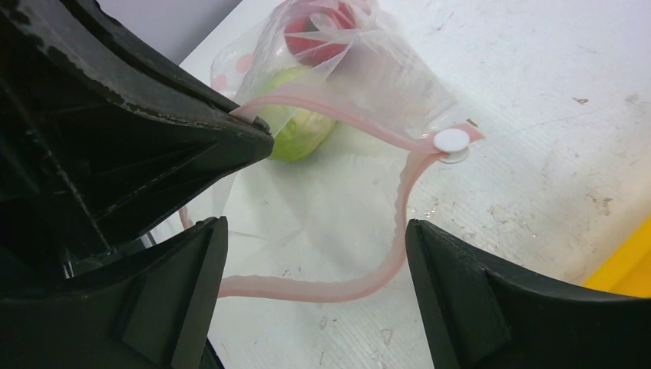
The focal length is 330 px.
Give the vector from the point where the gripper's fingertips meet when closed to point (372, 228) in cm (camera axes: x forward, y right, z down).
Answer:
(17.7, 5.1, 2.5)

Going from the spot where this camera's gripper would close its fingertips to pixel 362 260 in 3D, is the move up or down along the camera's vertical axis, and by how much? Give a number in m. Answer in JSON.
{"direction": "down", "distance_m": 0.055}

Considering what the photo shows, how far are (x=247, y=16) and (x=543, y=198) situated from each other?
45.0 cm

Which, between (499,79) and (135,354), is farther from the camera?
(499,79)

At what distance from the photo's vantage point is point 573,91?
0.990ft

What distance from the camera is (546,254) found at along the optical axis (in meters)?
0.269

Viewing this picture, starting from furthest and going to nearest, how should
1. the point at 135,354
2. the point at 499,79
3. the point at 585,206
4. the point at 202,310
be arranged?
the point at 499,79 > the point at 585,206 > the point at 202,310 > the point at 135,354

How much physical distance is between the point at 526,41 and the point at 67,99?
388mm

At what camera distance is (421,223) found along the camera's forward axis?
0.133 m

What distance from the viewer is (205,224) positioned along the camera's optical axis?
0.128 m

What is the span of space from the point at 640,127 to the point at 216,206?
41.8cm

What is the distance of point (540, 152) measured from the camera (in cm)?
29.5

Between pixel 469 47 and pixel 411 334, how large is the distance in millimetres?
294

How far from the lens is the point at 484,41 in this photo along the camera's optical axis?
0.348 metres

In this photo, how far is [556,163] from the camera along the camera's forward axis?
0.288m

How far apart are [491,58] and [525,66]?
0.107 feet

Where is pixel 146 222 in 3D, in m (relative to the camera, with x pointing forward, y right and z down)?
(0.126, -0.067, 0.015)

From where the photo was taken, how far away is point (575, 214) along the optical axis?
27.1 centimetres

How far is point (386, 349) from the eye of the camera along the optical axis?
0.942ft

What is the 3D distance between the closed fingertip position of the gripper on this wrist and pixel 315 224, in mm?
201

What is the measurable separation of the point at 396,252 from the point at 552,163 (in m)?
0.157

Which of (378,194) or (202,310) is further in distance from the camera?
(378,194)

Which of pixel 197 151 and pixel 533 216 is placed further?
pixel 533 216

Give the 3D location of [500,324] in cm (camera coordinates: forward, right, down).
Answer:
(7.2, 3.9, 3.1)

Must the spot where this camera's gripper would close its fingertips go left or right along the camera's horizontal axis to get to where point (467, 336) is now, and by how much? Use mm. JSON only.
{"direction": "right", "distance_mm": 42}

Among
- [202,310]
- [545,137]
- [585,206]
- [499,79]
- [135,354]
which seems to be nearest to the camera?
[135,354]

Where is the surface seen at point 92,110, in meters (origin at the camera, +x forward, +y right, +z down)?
(0.082, -0.057, -0.018)
